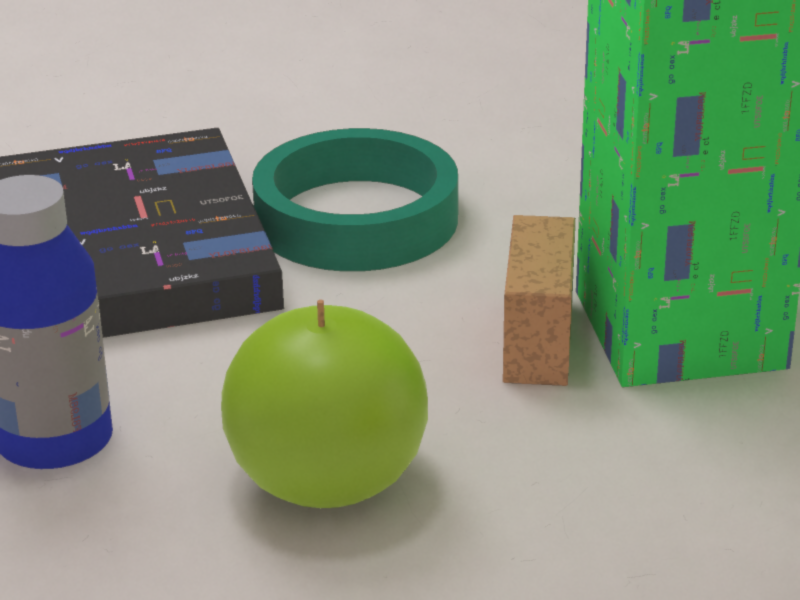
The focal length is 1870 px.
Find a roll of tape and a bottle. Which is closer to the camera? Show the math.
Roll of tape: at (356, 232), depth ≈ 83.1 cm
Bottle: at (48, 333), depth ≈ 68.8 cm
Compare the depths: 68.8 < 83.1
Closer: bottle
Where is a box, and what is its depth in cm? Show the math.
Location: (538, 300)
Opposite edges: (504, 298), (571, 301)
Apparent span = sqrt((571 - 504)^2 + (301 - 298)^2) = 67 px
Real span ≈ 2.6 cm
Depth = focal length * real span / apparent span = 1870 * 2.6 / 67 = 72.6 cm
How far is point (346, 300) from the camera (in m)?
0.821
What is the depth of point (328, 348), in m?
0.663
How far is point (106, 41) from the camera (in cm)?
106.0
